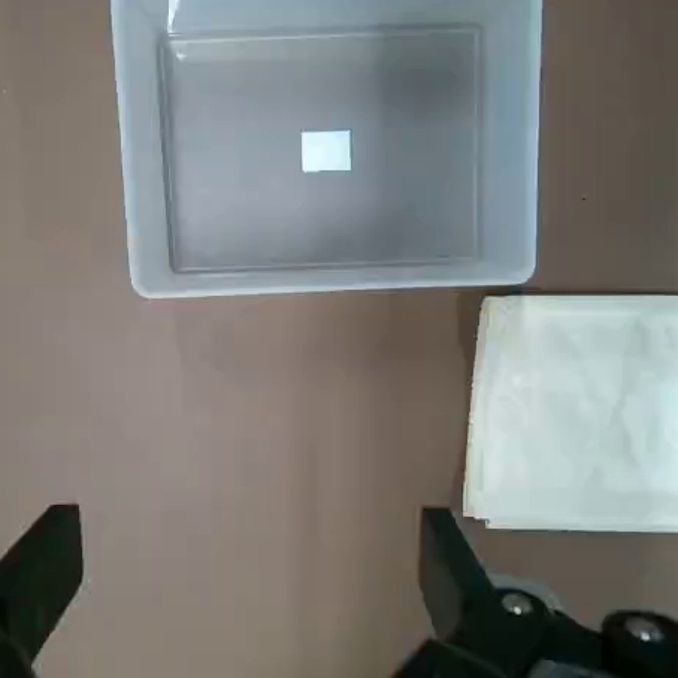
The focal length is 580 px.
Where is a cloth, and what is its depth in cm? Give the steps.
Position in the image: (616, 405)
Endpoints: (611, 528), (616, 297)
Apparent span = sqrt((616 - 611)^2 + (528 - 297)^2) = 231 px
Real span: about 23.9 cm
Distance = focal length * real span / apparent span = 580 * 23.9 / 231 = 60.0 cm
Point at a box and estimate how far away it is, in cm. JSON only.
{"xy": [330, 124], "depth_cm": 54.5}
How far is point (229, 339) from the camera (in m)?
0.57
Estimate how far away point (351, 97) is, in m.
0.54
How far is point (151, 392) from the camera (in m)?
0.58
